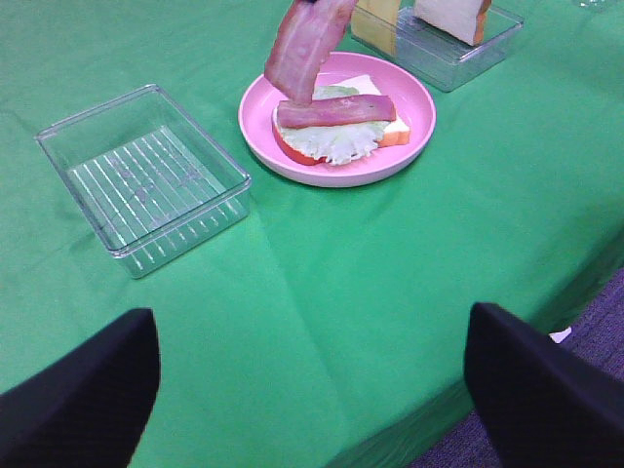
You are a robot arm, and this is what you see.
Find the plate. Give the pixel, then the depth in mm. <264, 136>, 524 mm
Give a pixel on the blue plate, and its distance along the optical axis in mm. I can't spot any blue plate.
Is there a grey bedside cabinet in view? no
